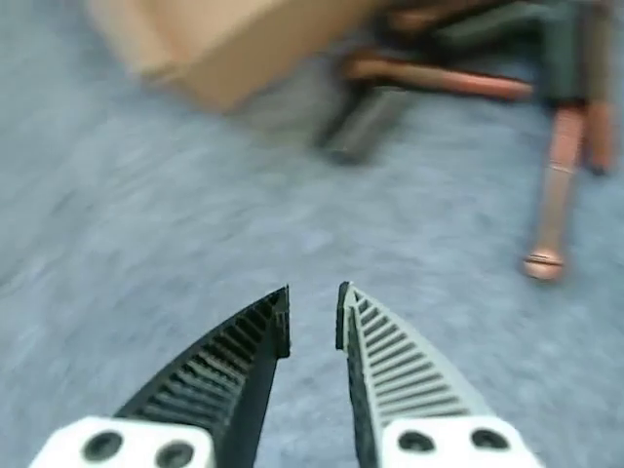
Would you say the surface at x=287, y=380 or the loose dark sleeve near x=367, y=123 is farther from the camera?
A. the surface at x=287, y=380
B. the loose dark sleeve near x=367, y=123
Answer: A. the surface at x=287, y=380
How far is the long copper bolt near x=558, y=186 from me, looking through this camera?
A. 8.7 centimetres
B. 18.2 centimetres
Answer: B. 18.2 centimetres
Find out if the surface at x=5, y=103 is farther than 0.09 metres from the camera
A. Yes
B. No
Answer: A. Yes
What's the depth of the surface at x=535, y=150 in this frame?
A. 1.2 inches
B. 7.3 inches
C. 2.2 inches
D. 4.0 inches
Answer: B. 7.3 inches
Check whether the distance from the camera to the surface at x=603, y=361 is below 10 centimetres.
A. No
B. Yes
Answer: A. No
